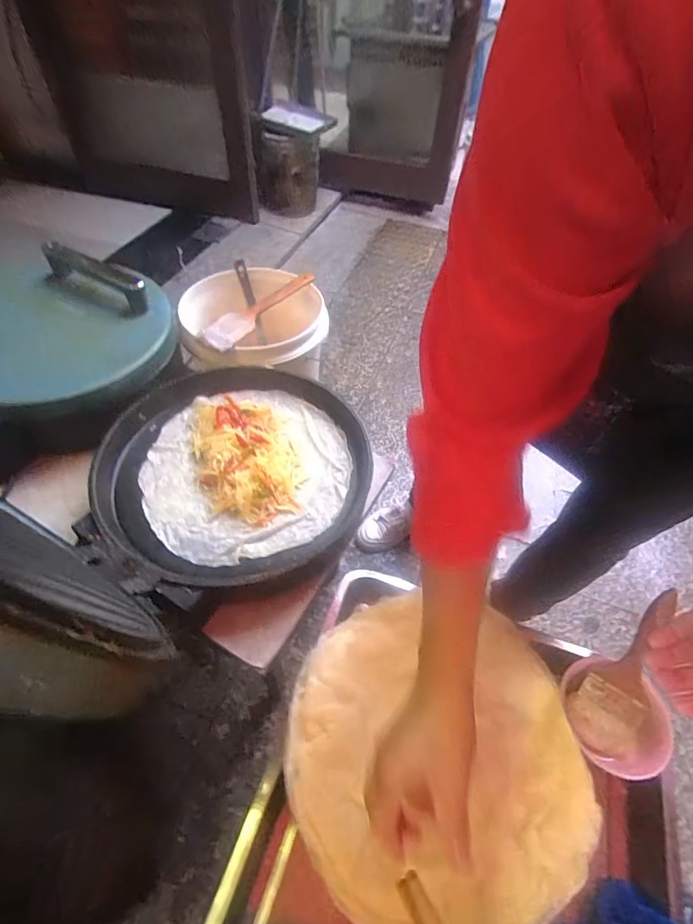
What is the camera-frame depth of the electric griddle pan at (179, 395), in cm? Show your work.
Edges: (88, 477), (373, 477)
Actual size across the view: about 38.4 cm
Size in the image = 373 - 88 = 285 px
Focal length: about 430 px
Distance from the camera = focal length * actual size / size in the image = 430 * 38.4 / 285 = 57.9 cm
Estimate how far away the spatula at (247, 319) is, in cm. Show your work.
Edges: (209, 346), (306, 273)
Actual size across the view: about 21.6 cm
Size in the image = sqrt((306 - 209)^2 + (346 - 273)^2) = 121 px
Distance from the camera = focal length * actual size / size in the image = 430 * 21.6 / 121 = 76.8 cm
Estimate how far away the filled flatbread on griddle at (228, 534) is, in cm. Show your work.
Edges: (138, 478), (351, 478)
Actual size across the view: about 29.2 cm
Size in the image = 351 - 138 = 213 px
Distance from the camera = focal length * actual size / size in the image = 430 * 29.2 / 213 = 58.9 cm
